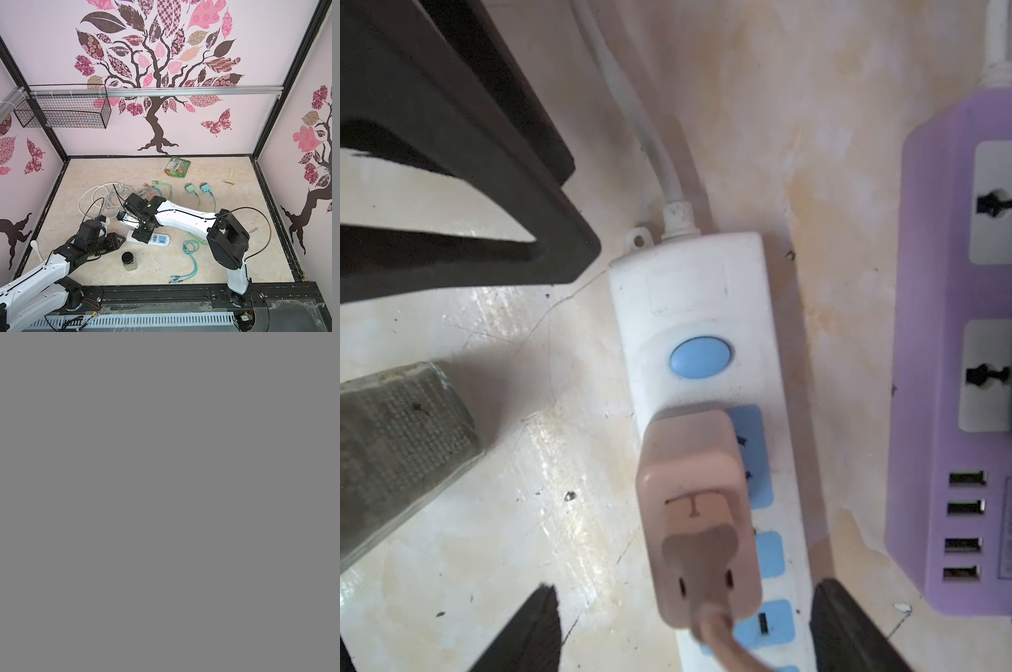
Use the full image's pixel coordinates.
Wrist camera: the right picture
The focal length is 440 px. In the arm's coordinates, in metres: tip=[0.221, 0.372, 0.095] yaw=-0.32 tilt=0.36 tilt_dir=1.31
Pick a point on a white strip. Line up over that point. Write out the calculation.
White strip: at (691, 286)
Where the gripper would land: (684, 464)
Error right in the image ~ 0.003 m
Error up in the image ~ 0.065 m
Image right, in the arm's axes = (cos(yaw), sin(yaw)) = (cos(-0.32), sin(-0.32)) = (0.949, -0.315)
Image up, in the arm's axes = (-sin(yaw), cos(yaw)) = (0.315, 0.949)
Move = error right * image right + error up * image up = 0.003 * (0.949, -0.315) + 0.065 * (0.315, 0.949) = (0.023, 0.061) m
Goal = tip + move = (0.221, 0.372) + (0.023, 0.061) = (0.244, 0.433) m
Distance to move = sqrt(0.023**2 + 0.061**2) = 0.065 m
Lined up before moving (within 0.02 m)? 0.065 >= 0.02, so no
